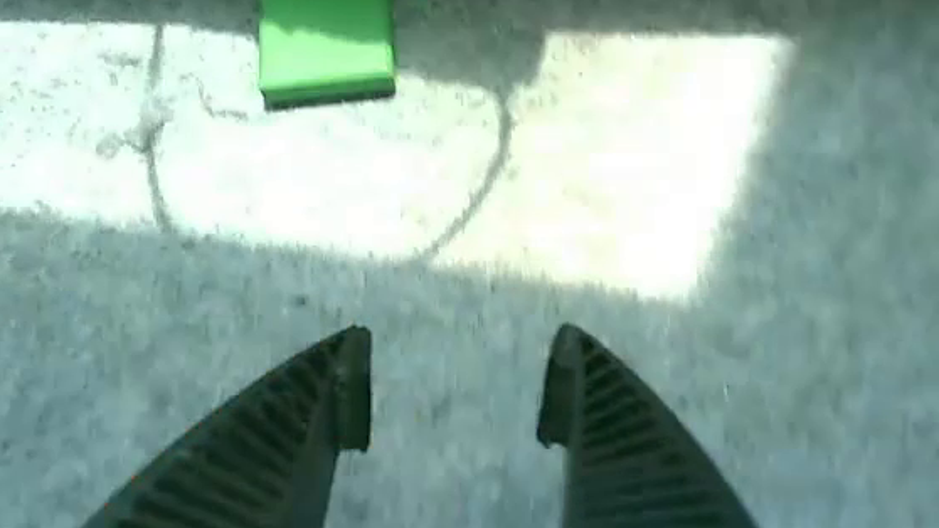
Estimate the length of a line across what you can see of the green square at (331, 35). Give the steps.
Real size ≈ 3.5 cm
Opposite edges: (259, 41), (390, 31)
Size in pixels = √((390 − 259)² + (41 − 31)²) = 131 px
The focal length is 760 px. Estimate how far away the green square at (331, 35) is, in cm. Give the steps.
Distance from the camera = focal length × real size / size in pixels = 760 × 3.5 / 131 = 20.3 cm
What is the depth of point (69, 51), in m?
0.218
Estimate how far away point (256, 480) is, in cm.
9.1
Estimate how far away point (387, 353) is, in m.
0.179
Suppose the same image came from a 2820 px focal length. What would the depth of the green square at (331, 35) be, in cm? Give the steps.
Distance from the camera = focal length × real size / size in pixels = 2820 × 3.5 / 131 = 75.3 cm
